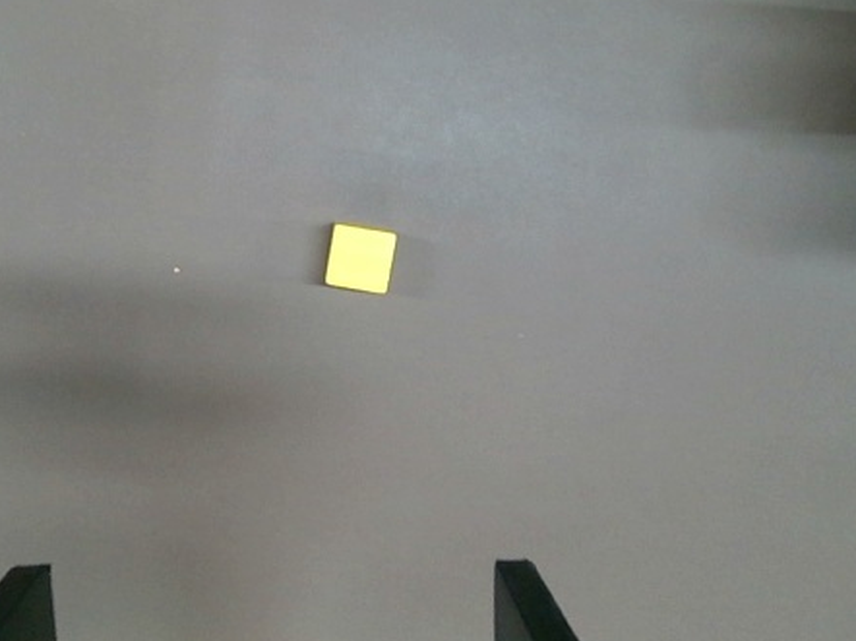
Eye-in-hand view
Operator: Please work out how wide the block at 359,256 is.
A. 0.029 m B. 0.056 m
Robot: B
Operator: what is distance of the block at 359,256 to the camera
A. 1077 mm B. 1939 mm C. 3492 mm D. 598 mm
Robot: D
